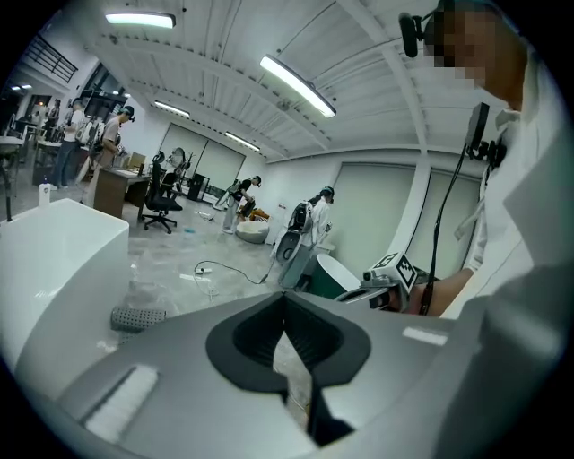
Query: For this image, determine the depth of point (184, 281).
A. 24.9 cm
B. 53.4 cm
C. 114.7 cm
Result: C.
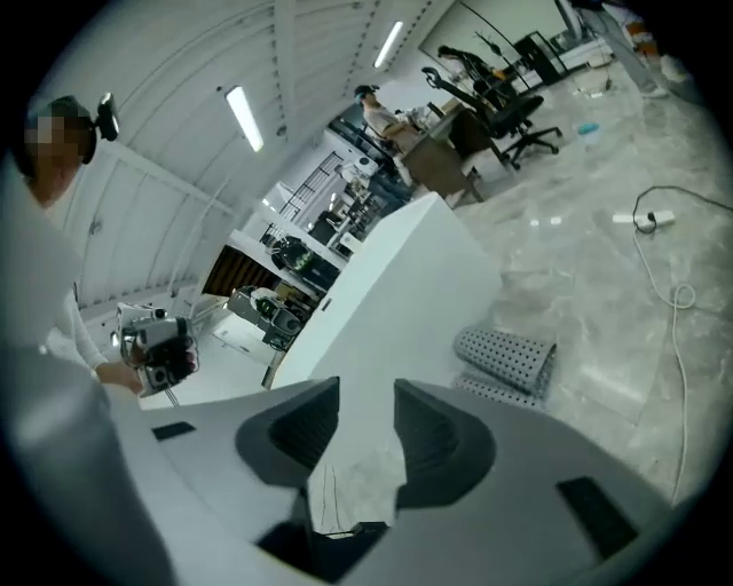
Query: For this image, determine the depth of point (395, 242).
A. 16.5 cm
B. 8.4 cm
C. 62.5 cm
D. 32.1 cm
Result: C.
